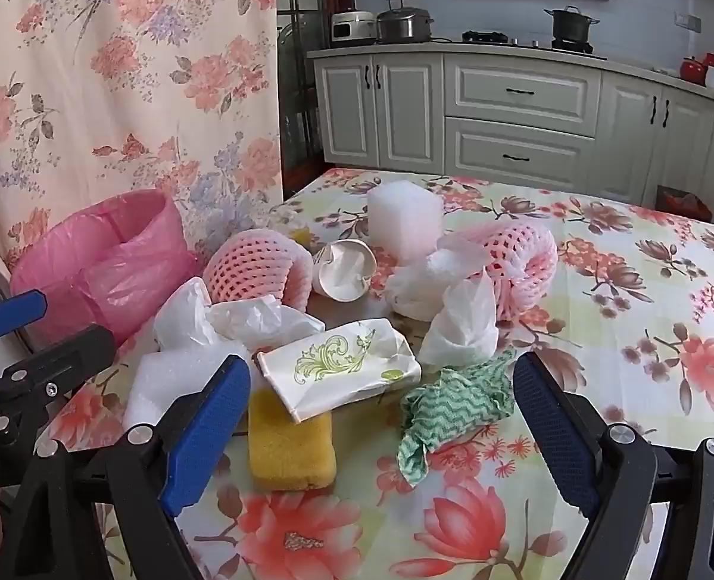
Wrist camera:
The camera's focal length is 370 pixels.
Comparing the floral tablecloth @ (679, 298) and the yellow sponge @ (292, 451), the more distant object is the floral tablecloth.
The distance between the camera and the cabinets @ (518, 107) comes out to 1390 mm.
Seen from the camera, the crumpled green zigzag cloth @ (455, 403) lies at a depth of 198 mm.
Looking through the camera, the spot at pixel (133, 310) is about 317 mm away.
The camera sees the spot at pixel (214, 361) at a depth of 221 mm.
